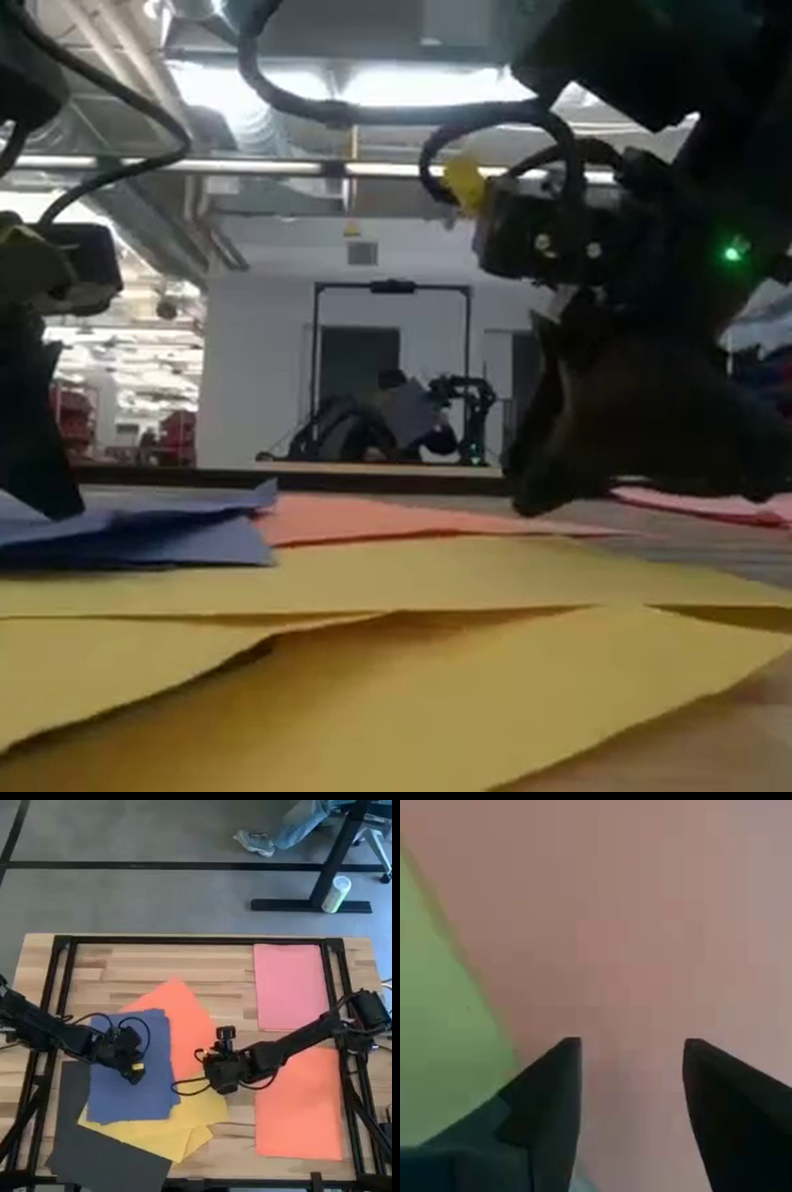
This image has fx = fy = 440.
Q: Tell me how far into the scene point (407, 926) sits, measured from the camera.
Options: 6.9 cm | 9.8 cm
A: 9.8 cm
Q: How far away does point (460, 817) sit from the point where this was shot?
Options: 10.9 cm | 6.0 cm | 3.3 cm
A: 10.9 cm
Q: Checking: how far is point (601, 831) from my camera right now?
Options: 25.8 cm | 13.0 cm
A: 13.0 cm
